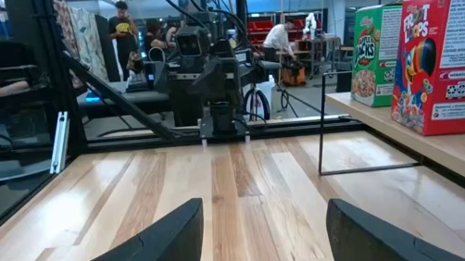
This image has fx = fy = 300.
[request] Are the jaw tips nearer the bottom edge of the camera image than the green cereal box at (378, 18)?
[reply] Yes.
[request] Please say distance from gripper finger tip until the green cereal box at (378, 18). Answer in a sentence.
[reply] The distance from the fingertips to the green cereal box at (378, 18) is 35.3 cm.
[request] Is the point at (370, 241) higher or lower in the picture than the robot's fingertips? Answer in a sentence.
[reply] In the picture, the point at (370, 241) appears lower than the robot's fingertips.
